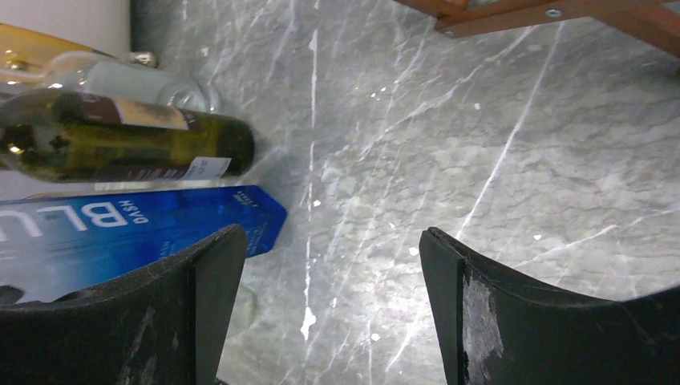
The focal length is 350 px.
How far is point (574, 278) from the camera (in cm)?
24.2
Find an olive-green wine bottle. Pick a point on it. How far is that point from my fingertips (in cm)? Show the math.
Where the fingertips would meet: pixel (332, 234), depth ≈ 14.9 cm
Olive-green wine bottle: pixel (76, 136), depth ≈ 25.8 cm
Ahead = object depth − fingertip depth = 25.8 − 14.9 = 10.9 cm
Right of the fingertips ≈ -19.7 cm
Down from the fingertips ≈ -5.9 cm
Total distance = √(ahead² + right² + down²) = √(10.9² + (-19.7)² + (-5.9)²) = 23.3 cm
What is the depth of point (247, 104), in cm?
40.9
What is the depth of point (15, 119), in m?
0.24
